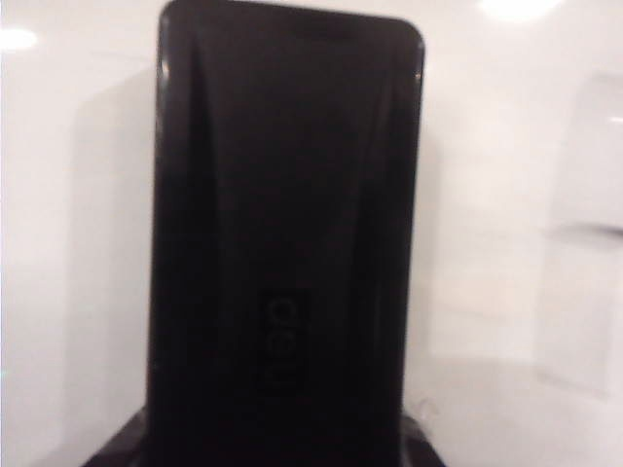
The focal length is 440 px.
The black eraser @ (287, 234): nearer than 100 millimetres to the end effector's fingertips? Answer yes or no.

yes

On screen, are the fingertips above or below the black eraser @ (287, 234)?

below

